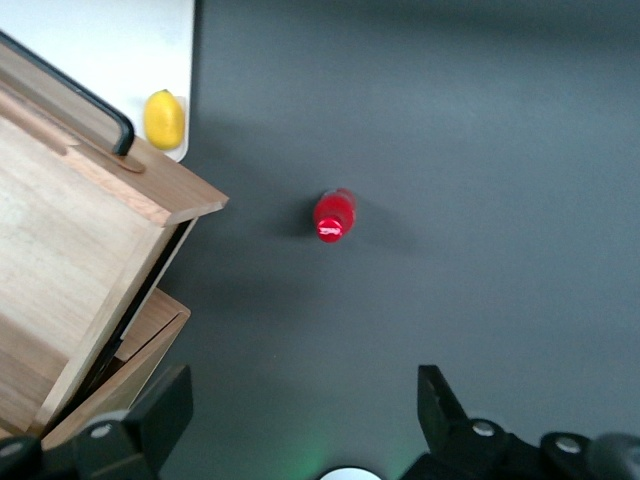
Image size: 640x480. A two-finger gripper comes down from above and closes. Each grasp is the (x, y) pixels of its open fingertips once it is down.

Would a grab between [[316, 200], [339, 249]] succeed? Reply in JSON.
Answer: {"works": true}

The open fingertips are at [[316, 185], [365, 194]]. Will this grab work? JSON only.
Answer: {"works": false, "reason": "misses"}

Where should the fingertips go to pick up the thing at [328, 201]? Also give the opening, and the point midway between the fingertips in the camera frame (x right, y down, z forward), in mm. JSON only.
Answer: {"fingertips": [[310, 215], [358, 225]], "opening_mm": 56, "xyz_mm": [11, -23, 440]}

